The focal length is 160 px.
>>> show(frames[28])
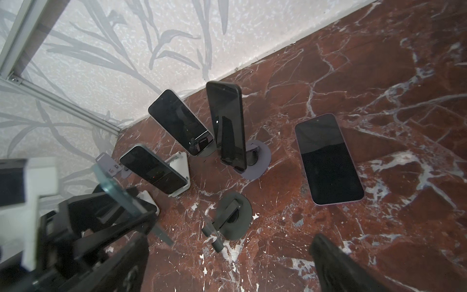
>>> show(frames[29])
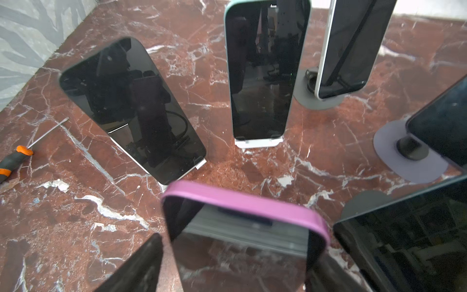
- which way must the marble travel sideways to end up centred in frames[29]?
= right
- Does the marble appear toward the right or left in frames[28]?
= right
